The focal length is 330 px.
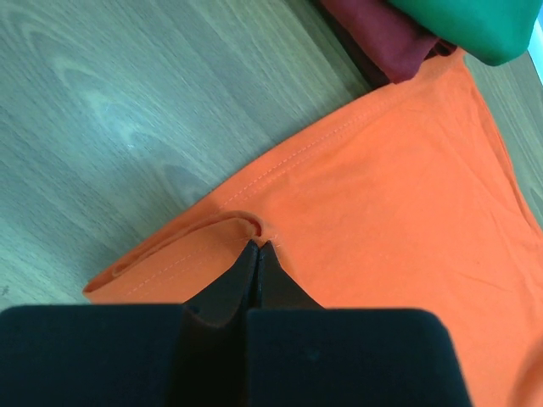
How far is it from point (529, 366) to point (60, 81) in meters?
0.48

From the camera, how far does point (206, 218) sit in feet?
0.68

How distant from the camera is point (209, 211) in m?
0.21

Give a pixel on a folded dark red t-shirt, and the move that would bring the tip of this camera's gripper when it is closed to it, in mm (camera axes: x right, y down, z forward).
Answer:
(382, 34), offset (69, -118, 40)

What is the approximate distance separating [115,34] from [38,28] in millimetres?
36

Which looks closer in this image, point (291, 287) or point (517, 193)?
point (291, 287)

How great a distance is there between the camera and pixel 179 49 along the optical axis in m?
0.19

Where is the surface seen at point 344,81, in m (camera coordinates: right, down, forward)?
(0.050, -0.090, 0.236)

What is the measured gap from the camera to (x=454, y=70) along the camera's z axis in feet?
0.90

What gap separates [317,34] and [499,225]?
0.24 meters

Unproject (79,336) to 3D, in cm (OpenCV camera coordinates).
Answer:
(-1.9, 1.2, 3.1)

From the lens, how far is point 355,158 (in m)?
0.24

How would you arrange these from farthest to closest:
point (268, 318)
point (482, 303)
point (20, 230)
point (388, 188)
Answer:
point (482, 303)
point (388, 188)
point (20, 230)
point (268, 318)

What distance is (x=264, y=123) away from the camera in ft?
0.71

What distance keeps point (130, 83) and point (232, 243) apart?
0.361 feet

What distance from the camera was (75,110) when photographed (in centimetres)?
17.8

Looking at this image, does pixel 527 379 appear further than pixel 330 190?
Yes

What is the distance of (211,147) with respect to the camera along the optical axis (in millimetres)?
207
